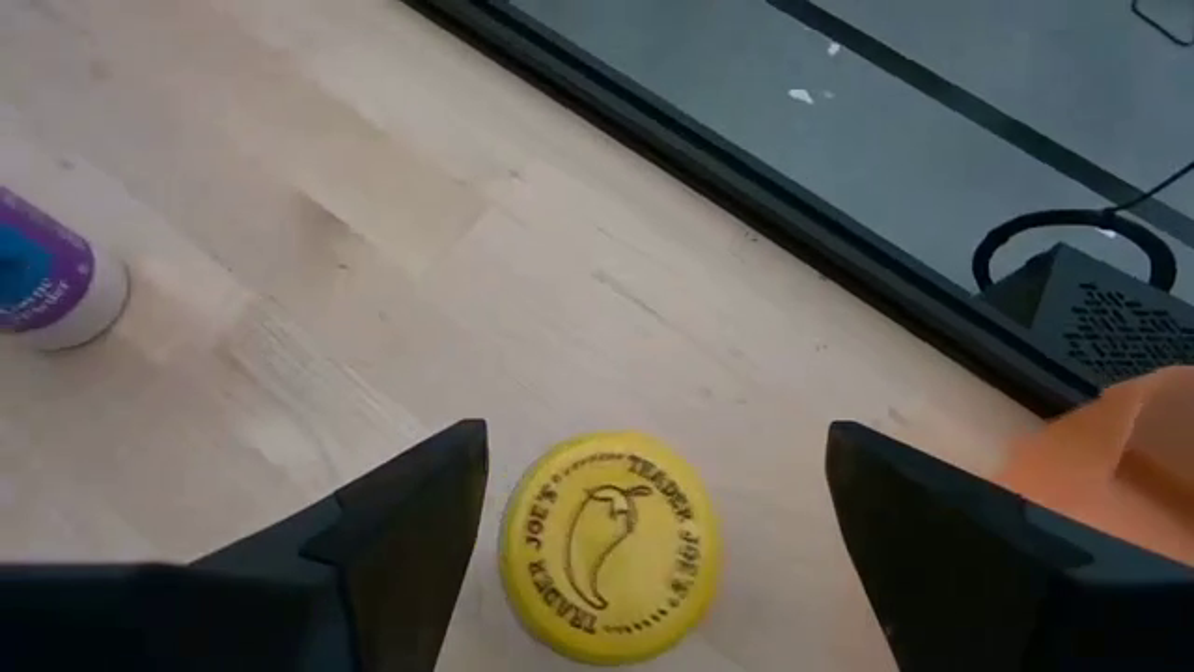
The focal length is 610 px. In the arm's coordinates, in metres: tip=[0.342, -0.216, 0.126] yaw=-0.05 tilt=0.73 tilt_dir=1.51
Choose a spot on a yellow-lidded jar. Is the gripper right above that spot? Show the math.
Yellow-lidded jar: at (607, 547)
Where the gripper would land: (649, 467)
Offset right in the picture ≈ -0.009 m
Offset up in the picture ≈ -0.017 m
Picture right, in the arm's axes = (cos(yaw), sin(yaw)) = (cos(-0.05), sin(-0.05)) = (0.999, -0.050)
Picture up, in the arm's axes = (-sin(yaw), cos(yaw)) = (0.050, 0.999)
Move = offset right × picture right + offset up × picture up = -0.009 × (0.999, -0.050) + (-0.017) × (0.050, 0.999) = (-0.010, -0.017) m
Target = tip + move = (0.342, -0.216) + (-0.010, -0.017) = (0.332, -0.233) m
Distance to move = √((-0.010)² + (-0.017)²) = 0.01972 m
Lined up (within 0.02 m)? 0.01972 < 0.02, so yes
